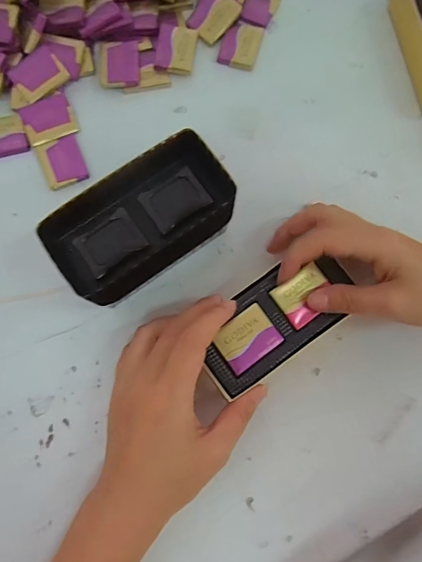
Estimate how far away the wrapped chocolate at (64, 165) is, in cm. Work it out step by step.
Edges: (52, 141), (69, 185)
Physical size ≈ 3.7 cm
Apparent size = √((69 − 52)² + (185 − 141)²) = 47 px
Focal length ≈ 400 px
Distance = focal length × physical size ÷ apparent size = 400 × 3.7 ÷ 47 = 31.5 cm
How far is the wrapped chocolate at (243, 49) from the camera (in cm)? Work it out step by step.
Edges: (246, 23), (232, 67)
Physical size ≈ 3.9 cm
Apparent size = √((246 − 232)² + (67 − 23)²) = 46 px
Distance = focal length × physical size ÷ apparent size = 400 × 3.9 ÷ 46 = 33.9 cm
